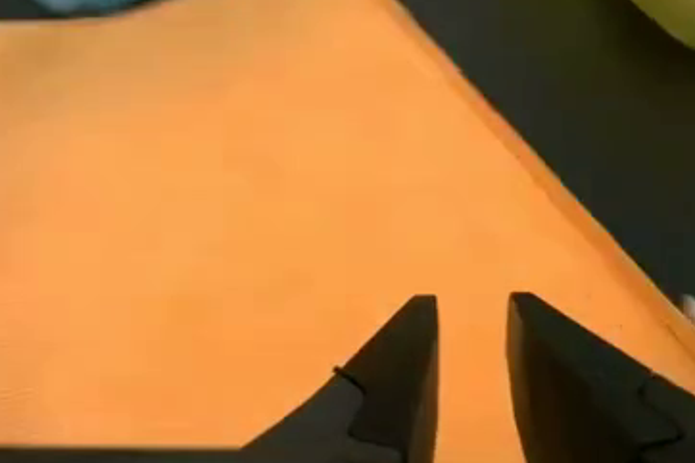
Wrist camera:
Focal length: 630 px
(1) Along the horizontal axis, is the end effector left of the orange towel @ (235,170)? (yes/no)
Solution: no
(2) After the gripper moves 30 centimetres in its pointing direction, are the fingertips beyond the point level with the orange towel @ (235,170)? (yes/no)
Solution: yes
